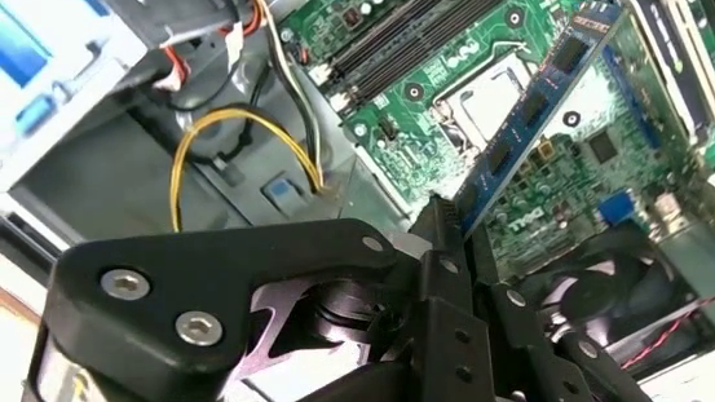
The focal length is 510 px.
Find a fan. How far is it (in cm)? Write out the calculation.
Pixel: (613, 286)
Endpoints: (563, 317), (661, 256)
Span in pixels = sqrt((661 - 563)**2 + (317 - 256)**2) = 115 px
Real span ~ 6.3 cm
Distance from the camera = focal length * real span / span in pixels = 510 * 6.3 / 115 = 27.9 cm
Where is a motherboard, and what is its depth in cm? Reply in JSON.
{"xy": [423, 51], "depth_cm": 31.1}
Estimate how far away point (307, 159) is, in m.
0.33
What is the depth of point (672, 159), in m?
0.32
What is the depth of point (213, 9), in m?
0.24
